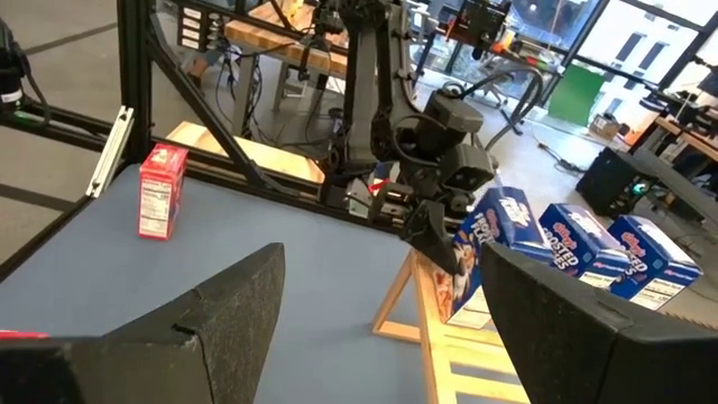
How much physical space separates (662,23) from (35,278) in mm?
5859

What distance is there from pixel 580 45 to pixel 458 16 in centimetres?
186.0

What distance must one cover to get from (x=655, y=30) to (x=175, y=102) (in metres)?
5.240

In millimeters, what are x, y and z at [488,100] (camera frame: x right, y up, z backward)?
(1780, 1348, -4918)

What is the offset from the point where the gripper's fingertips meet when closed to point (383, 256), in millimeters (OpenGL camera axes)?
(38, -83, -557)

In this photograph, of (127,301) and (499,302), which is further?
(127,301)

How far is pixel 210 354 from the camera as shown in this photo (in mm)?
63

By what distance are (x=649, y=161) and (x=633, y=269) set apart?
12.301 feet

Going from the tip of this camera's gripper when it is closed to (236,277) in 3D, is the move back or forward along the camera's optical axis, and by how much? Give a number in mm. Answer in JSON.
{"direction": "back", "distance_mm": 29}

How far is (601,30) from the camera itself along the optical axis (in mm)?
4368

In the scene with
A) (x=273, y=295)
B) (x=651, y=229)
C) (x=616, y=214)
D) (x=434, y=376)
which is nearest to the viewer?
(x=273, y=295)

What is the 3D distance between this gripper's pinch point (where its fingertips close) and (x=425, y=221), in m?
0.294

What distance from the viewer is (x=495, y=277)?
0.098 meters

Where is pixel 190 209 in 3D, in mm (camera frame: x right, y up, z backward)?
(-278, -15, -611)

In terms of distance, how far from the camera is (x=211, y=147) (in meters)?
0.762

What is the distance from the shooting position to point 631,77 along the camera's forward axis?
4.522m

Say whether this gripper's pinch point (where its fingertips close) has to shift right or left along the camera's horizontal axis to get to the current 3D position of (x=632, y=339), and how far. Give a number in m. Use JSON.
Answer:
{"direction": "right", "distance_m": 0.033}

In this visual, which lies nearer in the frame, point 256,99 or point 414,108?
point 414,108

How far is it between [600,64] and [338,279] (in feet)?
17.518

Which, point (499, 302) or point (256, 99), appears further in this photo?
point (256, 99)

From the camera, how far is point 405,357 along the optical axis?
51.3cm

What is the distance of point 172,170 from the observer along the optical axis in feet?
1.592

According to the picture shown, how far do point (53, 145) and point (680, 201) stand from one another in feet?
15.510

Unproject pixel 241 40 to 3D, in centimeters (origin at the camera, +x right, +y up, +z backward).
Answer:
(-47.6, 66.2, -151.3)

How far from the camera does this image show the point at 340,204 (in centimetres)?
71.0

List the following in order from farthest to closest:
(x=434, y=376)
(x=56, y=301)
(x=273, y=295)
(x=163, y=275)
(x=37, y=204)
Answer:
(x=37, y=204)
(x=163, y=275)
(x=56, y=301)
(x=434, y=376)
(x=273, y=295)

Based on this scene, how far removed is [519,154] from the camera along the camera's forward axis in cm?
379.8
